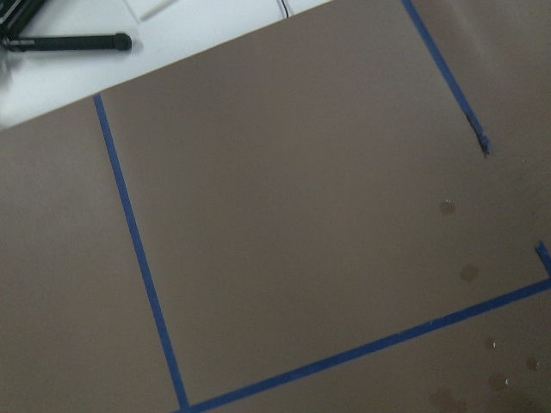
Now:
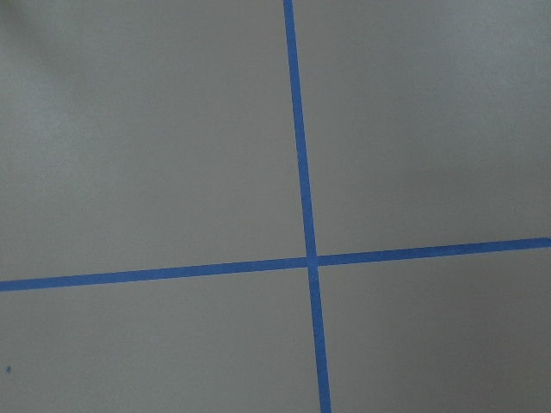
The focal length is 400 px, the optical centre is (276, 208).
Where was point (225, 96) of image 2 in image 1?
[78, 269]
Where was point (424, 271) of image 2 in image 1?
[292, 395]
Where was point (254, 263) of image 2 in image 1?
out of view
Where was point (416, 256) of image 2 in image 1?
[281, 382]
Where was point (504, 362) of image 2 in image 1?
out of view
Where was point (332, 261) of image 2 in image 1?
[205, 408]
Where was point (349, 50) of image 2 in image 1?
[182, 195]
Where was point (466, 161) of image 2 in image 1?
[308, 275]
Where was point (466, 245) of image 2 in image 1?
[325, 359]
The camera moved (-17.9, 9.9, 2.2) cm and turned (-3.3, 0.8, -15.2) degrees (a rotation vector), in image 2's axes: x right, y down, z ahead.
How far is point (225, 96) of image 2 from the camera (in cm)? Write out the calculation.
Match in image 1: (78, 269)
Lens distortion: small
Without the rotation = (78, 269) rotated by (3.3, -0.8, 15.2) degrees = (66, 191)
Parallax in x = 66 - 225 = -159 px
Pixels from centre = 66 - 276 = -210 px
Depth = (focal length * move right - pixels from centre * move ahead) / parallax = (400 * (-17.9) - (-210) * 2.2) / (-159) = (-7160 - (-462)) / (-159) = -6698 / (-159) = 42.1 cm
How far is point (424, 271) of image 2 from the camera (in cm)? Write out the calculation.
Match in image 1: (292, 395)
Lens distortion: small
Without the rotation = (292, 395) rotated by (3.3, -0.8, 15.2) degrees = (241, 365)
Parallax in x = 241 - 424 = -183 px
Pixels from centre = 241 - 276 = -35 px
Depth = (focal length * move right - pixels from centre * move ahead) / parallax = (400 * (-17.9) - (-35) * 2.2) / (-183) = (-7160 - (-77)) / (-183) = -7083 / (-183) = 38.7 cm
